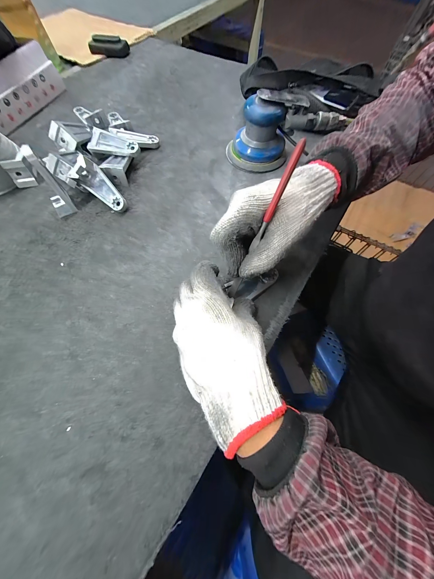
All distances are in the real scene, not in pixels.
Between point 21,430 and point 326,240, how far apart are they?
0.462 meters

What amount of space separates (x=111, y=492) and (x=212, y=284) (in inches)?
8.93

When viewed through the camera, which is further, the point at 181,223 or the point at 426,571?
the point at 181,223

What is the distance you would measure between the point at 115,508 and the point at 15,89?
0.745 metres

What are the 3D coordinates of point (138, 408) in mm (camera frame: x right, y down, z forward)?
(-89, 134, 221)

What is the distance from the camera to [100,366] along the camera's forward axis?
0.785 ft

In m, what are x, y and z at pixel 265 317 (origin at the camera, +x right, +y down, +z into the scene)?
(0.064, 0.037, 0.260)

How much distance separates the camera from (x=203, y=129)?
44.1 cm

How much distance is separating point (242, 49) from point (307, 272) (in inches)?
66.21

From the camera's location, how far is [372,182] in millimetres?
248

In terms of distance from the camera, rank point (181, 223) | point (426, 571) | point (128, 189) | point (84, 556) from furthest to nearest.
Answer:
point (128, 189), point (181, 223), point (84, 556), point (426, 571)

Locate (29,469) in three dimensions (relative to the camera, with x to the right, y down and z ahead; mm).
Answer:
(-192, 185, 201)

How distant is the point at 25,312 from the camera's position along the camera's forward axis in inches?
10.59

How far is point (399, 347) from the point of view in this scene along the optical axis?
26.7 cm

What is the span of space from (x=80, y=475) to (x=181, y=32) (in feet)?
4.219

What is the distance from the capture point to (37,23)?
0.504m

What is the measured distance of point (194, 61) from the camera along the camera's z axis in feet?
1.858

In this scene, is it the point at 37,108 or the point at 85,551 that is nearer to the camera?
the point at 85,551

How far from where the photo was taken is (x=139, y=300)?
0.273 metres

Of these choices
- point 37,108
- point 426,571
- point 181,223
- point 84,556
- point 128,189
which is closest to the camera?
point 426,571

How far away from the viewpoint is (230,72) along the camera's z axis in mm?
540

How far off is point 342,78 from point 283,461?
2.126ft

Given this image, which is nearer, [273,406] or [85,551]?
[273,406]
